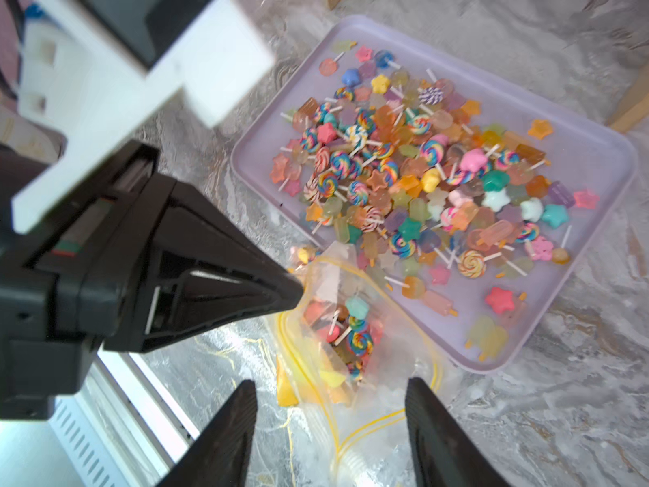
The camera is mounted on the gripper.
- Is the gap between the camera and pixel 593,55 smaller than 20cm? (yes/no)
- No
- Is the gap between the camera and pixel 585,440 smaller than 10cm? (yes/no)
- No
- Is the gap between the camera and pixel 622,143 smaller than 60cm? (yes/no)
- Yes
- Is the gap between the camera and pixel 328,203 smaller than 75cm? (yes/no)
- Yes
- Is the gap between the camera and pixel 500,371 smaller than 10cm? (yes/no)
- No
- Is the gap between the camera and pixel 327,239 smaller than 67cm? (yes/no)
- Yes
- distance from pixel 500,371 to pixel 47,464? Tell me briefly.
- Straight-line distance, pixel 500,371 to pixel 47,464: 51.2cm.
